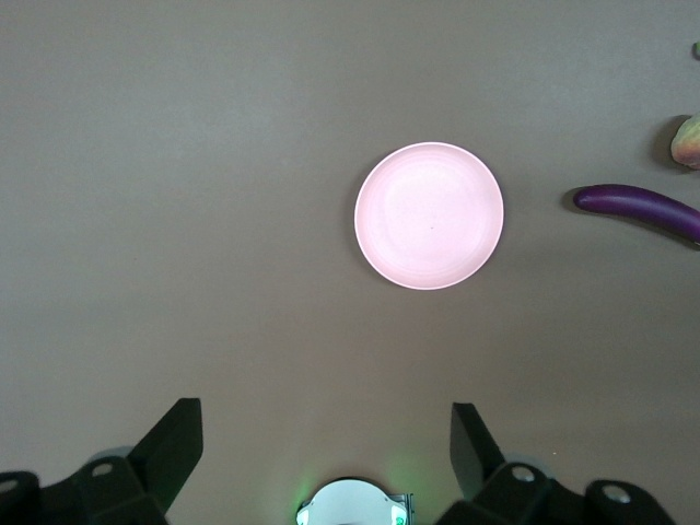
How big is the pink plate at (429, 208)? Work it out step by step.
Actual size ≈ 19.7 cm
Edge pixels: (376, 269), (482, 163)
Size in pixels = √((482 − 376)² + (269 − 163)²) = 150 px
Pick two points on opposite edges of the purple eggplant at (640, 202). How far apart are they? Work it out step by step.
Actual size ≈ 4.0 cm
Edge pixels: (636, 219), (645, 189)
Size in pixels = √((645 − 636)² + (219 − 189)²) = 31 px
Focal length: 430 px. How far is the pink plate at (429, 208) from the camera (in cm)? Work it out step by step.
Depth = focal length × actual size / size in pixels = 430 × 19.7 / 150 = 56.5 cm
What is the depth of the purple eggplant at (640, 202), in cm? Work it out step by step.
Depth = focal length × actual size / size in pixels = 430 × 4.0 / 31 = 55.5 cm
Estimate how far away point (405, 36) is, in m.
0.531
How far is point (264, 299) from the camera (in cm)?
63.2
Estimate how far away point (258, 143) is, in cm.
57.2
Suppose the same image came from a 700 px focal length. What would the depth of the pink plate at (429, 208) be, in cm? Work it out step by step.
Depth = focal length × actual size / size in pixels = 700 × 19.7 / 150 = 91.9 cm
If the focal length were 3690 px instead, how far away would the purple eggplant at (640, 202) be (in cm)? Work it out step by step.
Depth = focal length × actual size / size in pixels = 3690 × 4.0 / 31 = 476.1 cm
